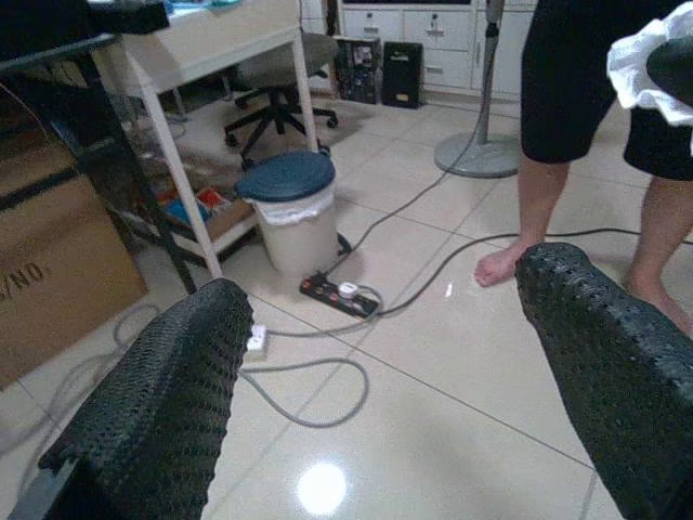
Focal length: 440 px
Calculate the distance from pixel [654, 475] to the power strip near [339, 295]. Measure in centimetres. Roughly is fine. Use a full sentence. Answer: The vector from pixel [654, 475] to the power strip near [339, 295] has a length of 116 cm.
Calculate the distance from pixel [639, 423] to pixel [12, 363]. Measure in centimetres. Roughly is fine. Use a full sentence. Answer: The vector from pixel [639, 423] to pixel [12, 363] has a length of 139 cm.
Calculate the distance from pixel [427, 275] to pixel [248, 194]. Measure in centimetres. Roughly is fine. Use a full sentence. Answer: The vector from pixel [427, 275] to pixel [248, 194] has a length of 56 cm.
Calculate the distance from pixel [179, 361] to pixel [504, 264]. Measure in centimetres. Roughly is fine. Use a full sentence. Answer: The vector from pixel [179, 361] to pixel [504, 264] has a length of 126 cm.
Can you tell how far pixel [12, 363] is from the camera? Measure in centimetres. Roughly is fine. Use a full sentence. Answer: Relative to the camera, pixel [12, 363] sits at a depth of 109 cm.
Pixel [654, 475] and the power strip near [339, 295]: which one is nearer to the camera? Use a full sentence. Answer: From the camera's viewpoint, the closer of pixel [654, 475] and the power strip near [339, 295] is pixel [654, 475].
